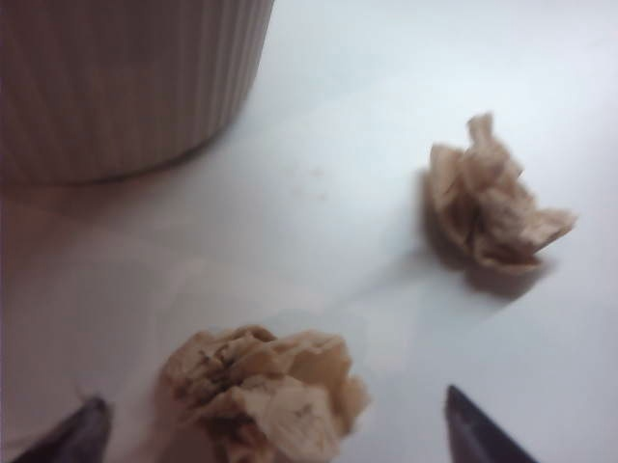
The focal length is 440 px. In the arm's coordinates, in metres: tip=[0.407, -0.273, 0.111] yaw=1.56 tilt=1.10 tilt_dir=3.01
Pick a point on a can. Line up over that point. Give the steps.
Can: pixel (126, 76)
Where the gripper would land: (257, 430)
Gap right in the picture ≈ -0.053 m
Gap up in the picture ≈ 0.096 m
Picture right, in the arm's axes = (cos(yaw), sin(yaw)) = (cos(1.56), sin(1.56)) = (0.011, 1.000)
Picture up, in the arm's axes = (-sin(yaw), cos(yaw)) = (-1.000, 0.011)
Move = gap right × picture right + gap up × picture up = -0.053 × (0.011, 1.000) + 0.096 × (-1.000, 0.011) = (-0.097, -0.052) m
New position = tip + move = (0.407, -0.273) + (-0.097, -0.052) = (0.310, -0.325) m
Distance to move = √((-0.097)² + (-0.052)²) = 0.110 m
Lined up before moving (within 0.02 m)? 0.110 ≥ 0.02, so no
